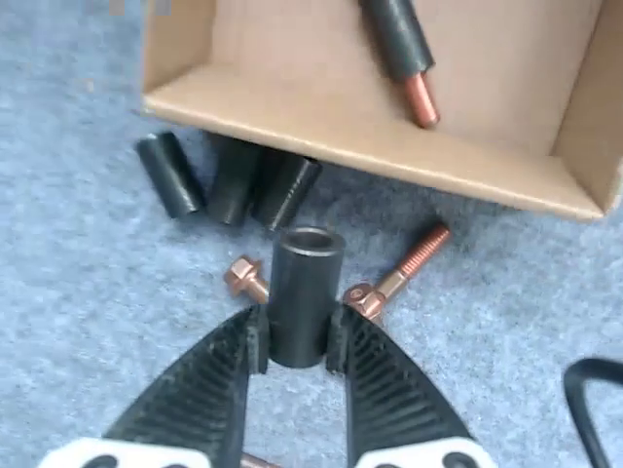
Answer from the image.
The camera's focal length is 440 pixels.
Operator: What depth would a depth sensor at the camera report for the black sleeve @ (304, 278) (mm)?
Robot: 109 mm
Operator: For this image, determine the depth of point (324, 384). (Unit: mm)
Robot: 216 mm
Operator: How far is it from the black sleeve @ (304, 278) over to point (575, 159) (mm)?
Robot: 120 mm
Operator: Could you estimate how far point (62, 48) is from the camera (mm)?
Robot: 190 mm
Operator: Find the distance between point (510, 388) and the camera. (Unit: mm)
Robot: 208 mm
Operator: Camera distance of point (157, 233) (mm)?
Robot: 207 mm
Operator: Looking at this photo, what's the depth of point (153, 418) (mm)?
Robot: 80 mm
